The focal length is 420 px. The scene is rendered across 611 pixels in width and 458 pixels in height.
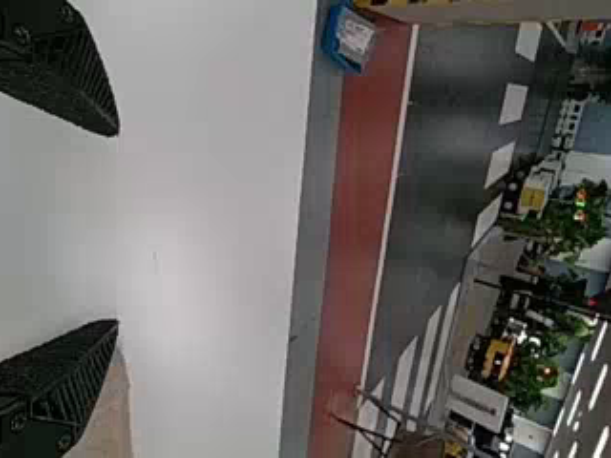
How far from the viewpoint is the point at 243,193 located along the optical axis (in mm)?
417

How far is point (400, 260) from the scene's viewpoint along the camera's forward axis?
3.68 m

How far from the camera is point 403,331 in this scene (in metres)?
4.37

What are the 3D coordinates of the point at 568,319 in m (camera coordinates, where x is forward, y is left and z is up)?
(10.064, -6.126, -2.128)

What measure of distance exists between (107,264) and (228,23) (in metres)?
0.22

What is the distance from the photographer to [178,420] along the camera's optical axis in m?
0.42

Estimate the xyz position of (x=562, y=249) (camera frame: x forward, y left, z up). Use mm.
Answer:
(7925, -4721, -371)

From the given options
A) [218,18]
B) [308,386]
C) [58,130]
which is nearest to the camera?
[58,130]

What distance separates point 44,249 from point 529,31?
7.42m

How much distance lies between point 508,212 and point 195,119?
8.69 meters

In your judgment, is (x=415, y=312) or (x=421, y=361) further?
(x=421, y=361)

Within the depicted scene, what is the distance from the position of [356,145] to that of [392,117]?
51.8 cm

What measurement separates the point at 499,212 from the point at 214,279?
8.54 metres

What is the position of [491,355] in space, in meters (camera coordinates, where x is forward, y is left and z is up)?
(8.293, -3.608, -2.478)

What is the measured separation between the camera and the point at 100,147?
0.28 meters

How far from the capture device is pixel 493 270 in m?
7.47

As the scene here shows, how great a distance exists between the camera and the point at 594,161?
11673 millimetres

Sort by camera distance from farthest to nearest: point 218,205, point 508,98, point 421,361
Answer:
point 508,98 → point 421,361 → point 218,205

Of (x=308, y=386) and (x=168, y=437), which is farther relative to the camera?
(x=308, y=386)

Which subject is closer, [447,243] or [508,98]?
[447,243]

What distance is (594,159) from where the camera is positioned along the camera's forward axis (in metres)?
11.70

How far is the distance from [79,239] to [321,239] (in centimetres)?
209.0

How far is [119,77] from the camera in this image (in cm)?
27.9
